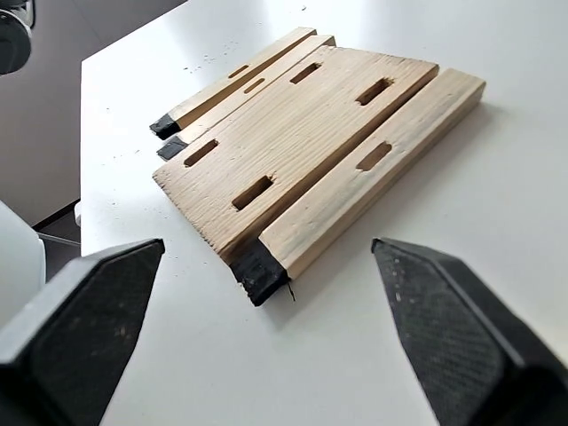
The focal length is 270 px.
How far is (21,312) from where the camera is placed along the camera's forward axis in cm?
5.5

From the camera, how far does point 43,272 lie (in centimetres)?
20.5

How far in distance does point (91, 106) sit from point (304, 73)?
389mm

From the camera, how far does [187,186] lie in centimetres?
23.1

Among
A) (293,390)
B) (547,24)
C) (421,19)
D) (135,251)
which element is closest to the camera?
(135,251)

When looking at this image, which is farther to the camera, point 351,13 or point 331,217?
point 351,13

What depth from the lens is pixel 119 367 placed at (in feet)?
0.236

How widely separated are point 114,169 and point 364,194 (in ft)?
0.983

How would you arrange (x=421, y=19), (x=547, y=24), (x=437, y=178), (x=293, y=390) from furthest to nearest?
(x=421, y=19) → (x=547, y=24) → (x=437, y=178) → (x=293, y=390)

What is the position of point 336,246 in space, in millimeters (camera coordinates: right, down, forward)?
(40, 12, 181)

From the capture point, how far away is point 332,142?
20.3 centimetres

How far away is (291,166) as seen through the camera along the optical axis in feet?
0.668

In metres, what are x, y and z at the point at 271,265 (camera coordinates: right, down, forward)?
(-0.004, 0.023, 0.167)

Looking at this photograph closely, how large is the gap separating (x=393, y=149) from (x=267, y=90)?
0.157m

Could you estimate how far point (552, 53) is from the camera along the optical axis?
21.9 cm

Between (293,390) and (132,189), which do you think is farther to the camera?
(132,189)

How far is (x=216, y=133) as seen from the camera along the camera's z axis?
0.869ft

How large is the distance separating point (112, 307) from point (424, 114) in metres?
0.219

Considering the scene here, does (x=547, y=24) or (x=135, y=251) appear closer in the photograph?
(x=135, y=251)

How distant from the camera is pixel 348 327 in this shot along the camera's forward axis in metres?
0.154

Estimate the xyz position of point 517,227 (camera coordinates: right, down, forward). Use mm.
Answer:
(139, -1, 156)

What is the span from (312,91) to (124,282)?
23.9cm

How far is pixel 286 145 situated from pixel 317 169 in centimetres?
4.1
